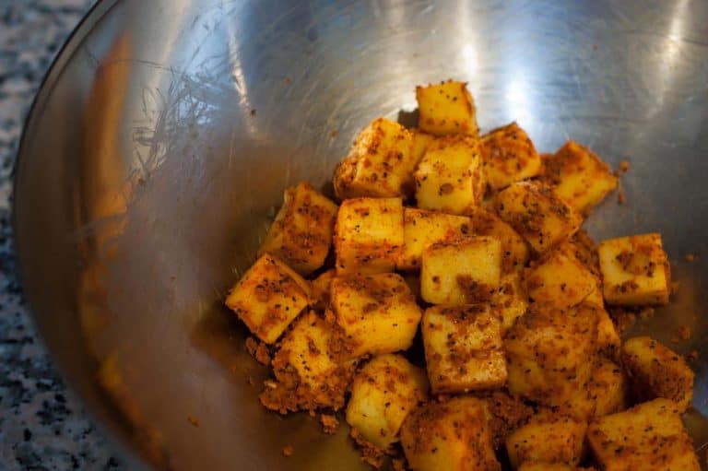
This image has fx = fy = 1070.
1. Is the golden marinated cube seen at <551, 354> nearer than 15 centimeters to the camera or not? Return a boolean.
false
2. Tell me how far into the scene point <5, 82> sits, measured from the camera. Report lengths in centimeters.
The range from the camera to point <5, 82> is 32.3 centimeters.
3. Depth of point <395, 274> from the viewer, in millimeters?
Seen from the camera, point <395, 274> lies at a depth of 287 millimeters.
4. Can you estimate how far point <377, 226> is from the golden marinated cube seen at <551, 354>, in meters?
Going straight from the golden marinated cube seen at <551, 354> to point <377, 226> covers 0.056 meters.
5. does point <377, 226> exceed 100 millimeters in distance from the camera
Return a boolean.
true
